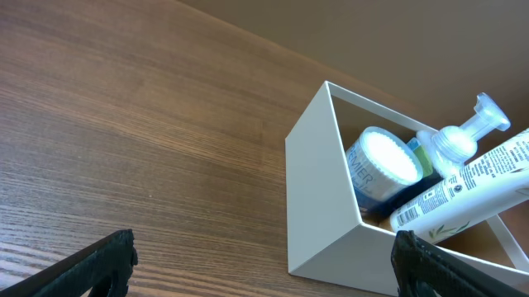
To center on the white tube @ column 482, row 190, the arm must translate right.
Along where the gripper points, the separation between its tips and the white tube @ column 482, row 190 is 0.120 meters.
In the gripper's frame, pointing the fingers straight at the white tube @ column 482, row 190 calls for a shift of 0.188 meters right and 0.061 meters down.
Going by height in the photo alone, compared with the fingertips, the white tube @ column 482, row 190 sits higher.
